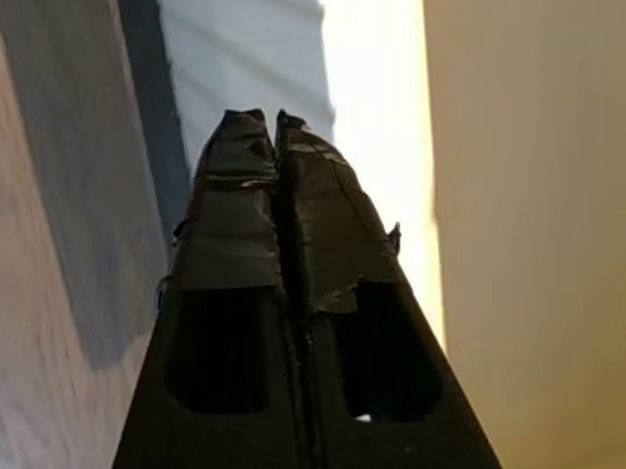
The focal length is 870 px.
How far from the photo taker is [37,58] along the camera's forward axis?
0.550m

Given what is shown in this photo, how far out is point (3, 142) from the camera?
562mm

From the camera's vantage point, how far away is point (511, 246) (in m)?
0.379

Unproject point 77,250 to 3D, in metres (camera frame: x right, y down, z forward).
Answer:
(-0.172, 0.012, 0.613)

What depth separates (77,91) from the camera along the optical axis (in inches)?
22.42

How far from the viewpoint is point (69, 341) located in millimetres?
639

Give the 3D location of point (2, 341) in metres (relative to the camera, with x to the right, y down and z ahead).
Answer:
(-0.229, 0.079, 0.616)

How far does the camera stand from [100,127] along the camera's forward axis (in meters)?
0.586

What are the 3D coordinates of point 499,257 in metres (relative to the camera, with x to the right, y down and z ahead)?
(0.076, 0.009, 0.378)

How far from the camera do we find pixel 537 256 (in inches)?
15.21

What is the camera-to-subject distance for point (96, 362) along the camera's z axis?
654 millimetres

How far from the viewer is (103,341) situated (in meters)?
0.649
